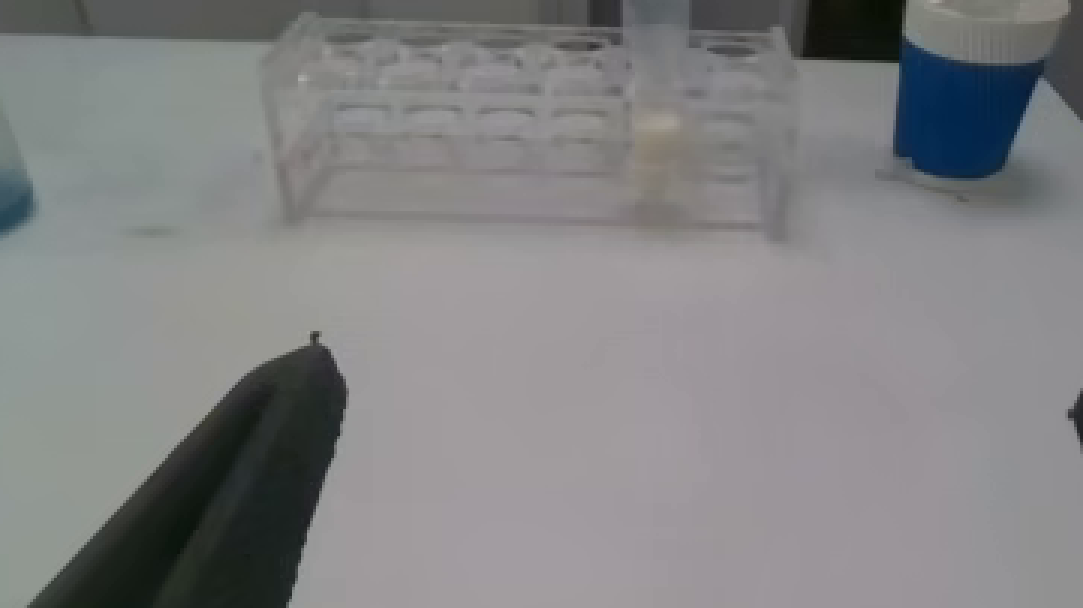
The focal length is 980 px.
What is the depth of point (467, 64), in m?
0.461
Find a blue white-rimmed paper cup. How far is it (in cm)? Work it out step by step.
Pixel: (973, 58)
Edges: (901, 71), (1033, 84)
Size in pixels = √((1033 - 901)² + (84 - 71)²) = 133 px
Physical size ≈ 6.2 cm
Distance from the camera = focal length × physical size / size in pixels = 980 × 6.2 / 133 = 45.7 cm
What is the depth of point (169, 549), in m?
0.090
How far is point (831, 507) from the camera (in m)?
0.324
